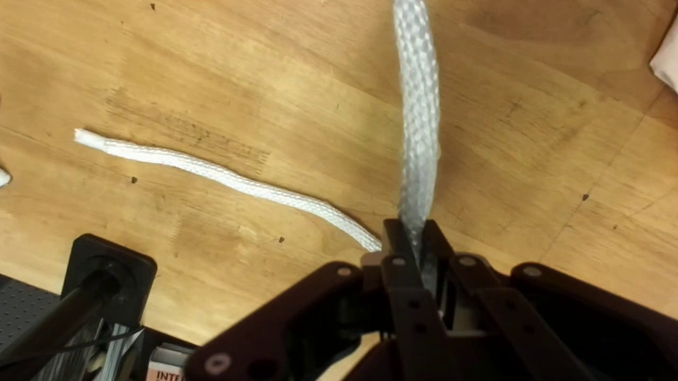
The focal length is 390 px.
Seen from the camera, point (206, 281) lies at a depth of 37.6 cm.
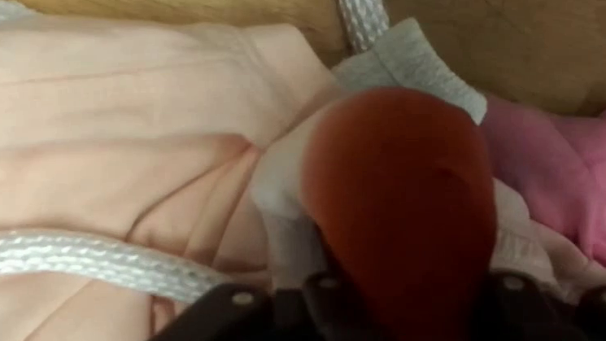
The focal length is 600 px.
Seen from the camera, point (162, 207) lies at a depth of 18.9 cm.
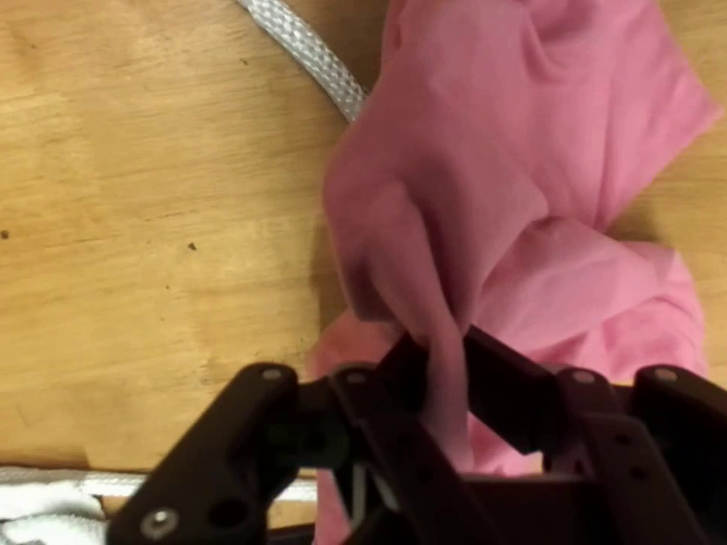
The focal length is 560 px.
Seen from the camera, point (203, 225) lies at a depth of 27.9 cm.
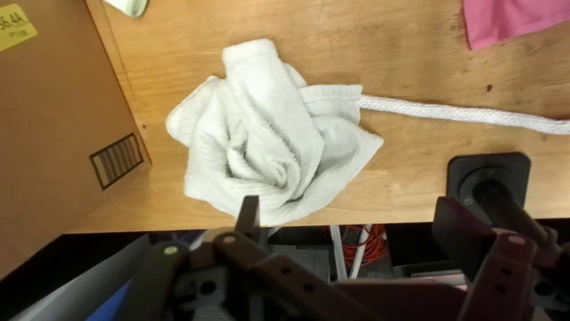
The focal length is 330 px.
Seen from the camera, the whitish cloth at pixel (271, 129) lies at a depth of 32.5 cm.
